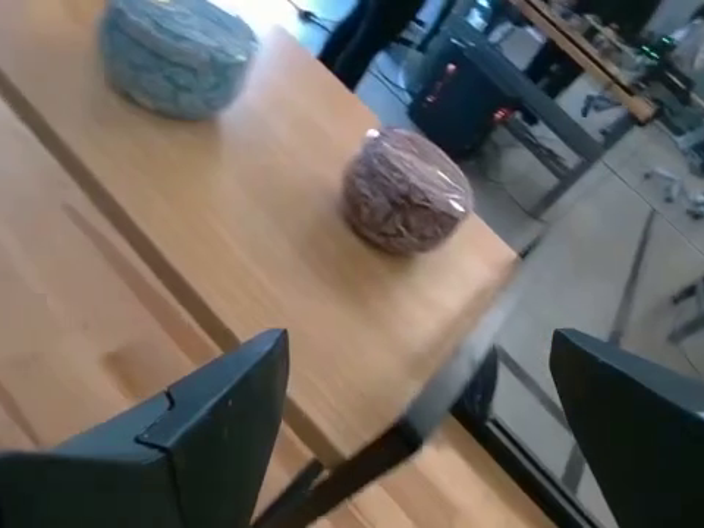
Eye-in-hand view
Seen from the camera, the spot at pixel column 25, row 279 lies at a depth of 0.29 m.
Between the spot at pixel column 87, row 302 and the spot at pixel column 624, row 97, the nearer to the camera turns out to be the spot at pixel column 87, row 302.
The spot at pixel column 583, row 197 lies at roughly 3.55 m from the camera.
